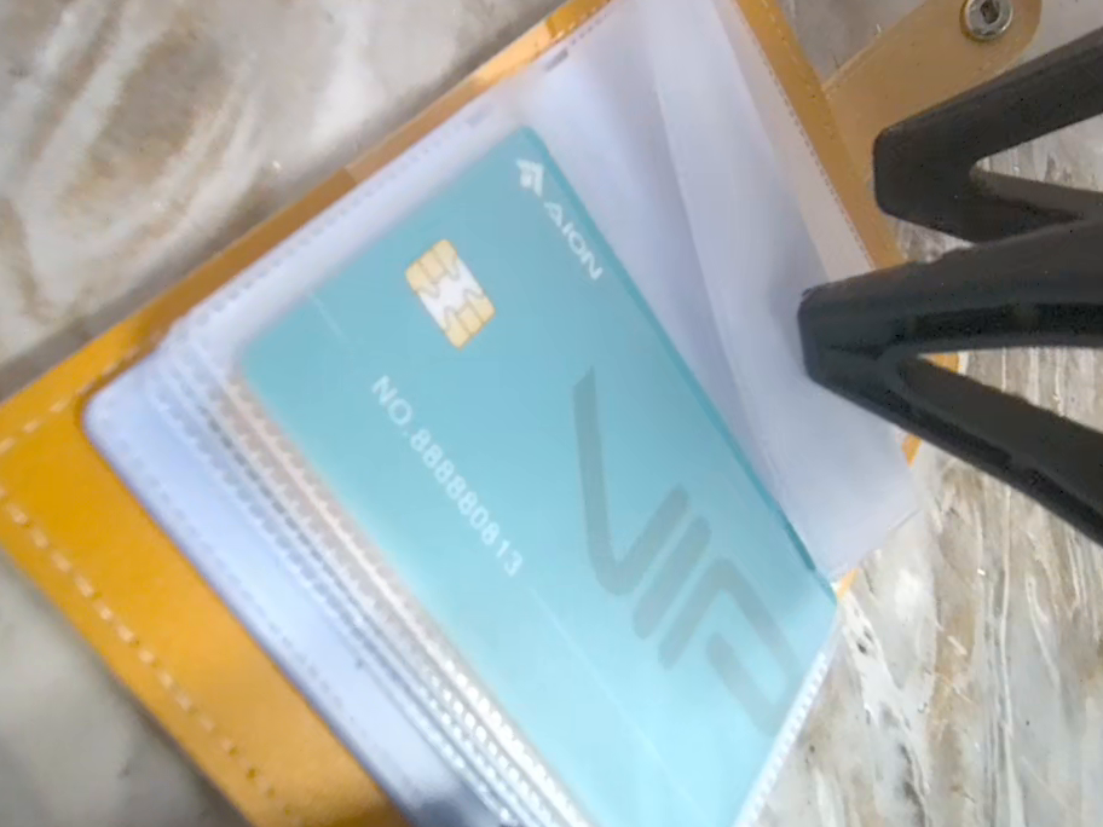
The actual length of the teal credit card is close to 86 mm.
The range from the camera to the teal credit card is 101 mm.
